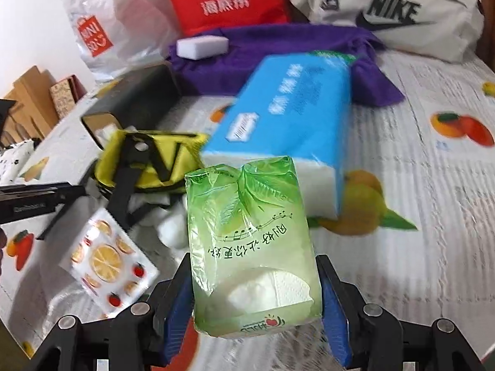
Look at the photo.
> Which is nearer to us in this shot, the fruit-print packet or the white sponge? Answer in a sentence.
It looks like the fruit-print packet is nearer.
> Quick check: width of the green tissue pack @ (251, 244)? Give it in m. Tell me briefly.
roughly 0.049 m
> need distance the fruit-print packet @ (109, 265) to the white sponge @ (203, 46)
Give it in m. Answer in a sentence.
My estimate is 0.373 m.
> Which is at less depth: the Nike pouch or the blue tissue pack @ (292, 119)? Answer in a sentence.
I'd say the blue tissue pack.
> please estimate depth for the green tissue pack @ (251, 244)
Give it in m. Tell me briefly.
About 0.099 m from the camera.
